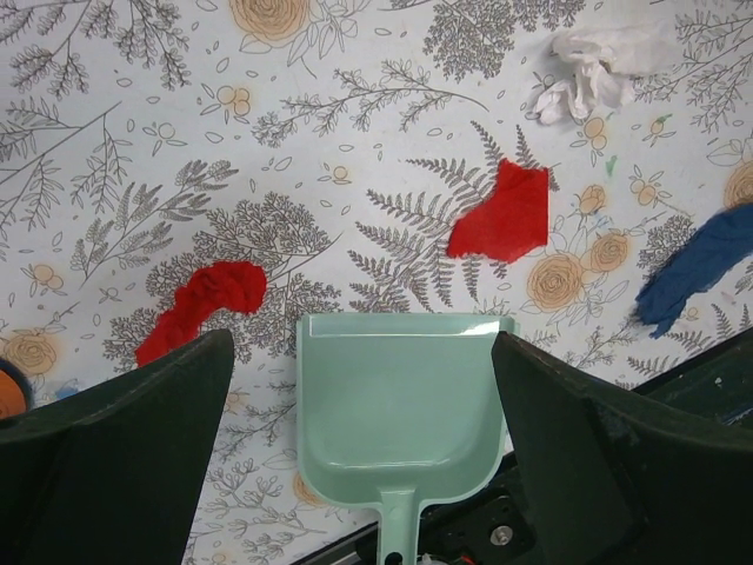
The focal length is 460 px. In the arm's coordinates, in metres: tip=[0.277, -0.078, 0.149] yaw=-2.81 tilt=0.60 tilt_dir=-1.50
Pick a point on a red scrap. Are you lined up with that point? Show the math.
Red scrap: pixel (508, 224)
Spot straight below the gripper: (326, 252)
Offset right in the image ≈ 0.110 m
Offset up in the image ≈ 0.016 m
Image right, in the arm's axes = (cos(yaw), sin(yaw)) = (cos(-2.81), sin(-2.81)) = (-0.946, -0.326)
Image up, in the arm's axes = (-sin(yaw), cos(yaw)) = (0.326, -0.946)
Move = offset right × image right + offset up × image up = 0.110 × (-0.946, -0.326) + 0.016 × (0.326, -0.946) = (-0.099, -0.051) m
Goal = tip + move = (0.277, -0.078) + (-0.099, -0.051) = (0.178, -0.129) m
Length of the move = √((-0.099)² + (-0.051)²) = 0.111 m
Lined up (within 0.02 m)? 0.111 ≥ 0.02, so no
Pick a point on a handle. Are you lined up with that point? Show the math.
Handle: pixel (398, 529)
Spot straight below the gripper: (326, 252)
Offset right in the image ≈ 0.042 m
Offset up in the image ≈ -0.190 m
Image right, in the arm's axes = (cos(yaw), sin(yaw)) = (cos(-2.81), sin(-2.81)) = (-0.946, -0.326)
Image up, in the arm's axes = (-sin(yaw), cos(yaw)) = (0.326, -0.946)
Move = offset right × image right + offset up × image up = 0.042 × (-0.946, -0.326) + (-0.190) × (0.326, -0.946) = (-0.102, 0.166) m
Goal = tip + move = (0.277, -0.078) + (-0.102, 0.166) = (0.175, 0.088) m
Length of the move = √((-0.102)² + 0.166²) = 0.195 m
Lined up (within 0.02 m)? 0.195 ≥ 0.02, so no
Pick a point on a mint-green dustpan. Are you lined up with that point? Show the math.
Mint-green dustpan: pixel (401, 418)
Spot straight below the gripper: (326, 252)
Offset right in the image ≈ 0.050 m
Offset up in the image ≈ -0.121 m
Image right, in the arm's axes = (cos(yaw), sin(yaw)) = (cos(-2.81), sin(-2.81)) = (-0.946, -0.326)
Image up, in the arm's axes = (-sin(yaw), cos(yaw)) = (0.326, -0.946)
Move = offset right × image right + offset up × image up = 0.050 × (-0.946, -0.326) + (-0.121) × (0.326, -0.946) = (-0.087, 0.098) m
Goal = tip + move = (0.277, -0.078) + (-0.087, 0.098) = (0.190, 0.020) m
Length of the move = √((-0.087)² + 0.098²) = 0.131 m
Lined up (within 0.02 m)? 0.131 ≥ 0.02, so no
